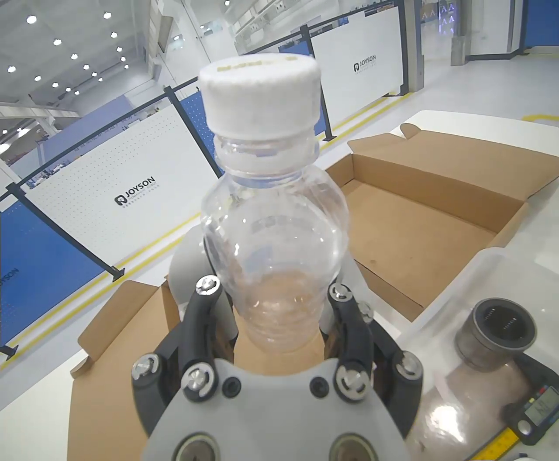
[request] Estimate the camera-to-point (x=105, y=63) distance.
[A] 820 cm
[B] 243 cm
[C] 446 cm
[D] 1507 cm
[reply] [B] 243 cm
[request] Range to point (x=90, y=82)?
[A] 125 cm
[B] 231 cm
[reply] [B] 231 cm
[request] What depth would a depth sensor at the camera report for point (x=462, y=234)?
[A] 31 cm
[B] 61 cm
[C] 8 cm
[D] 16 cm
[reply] [A] 31 cm
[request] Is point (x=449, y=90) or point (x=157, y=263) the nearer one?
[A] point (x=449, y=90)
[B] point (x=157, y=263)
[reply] [B] point (x=157, y=263)
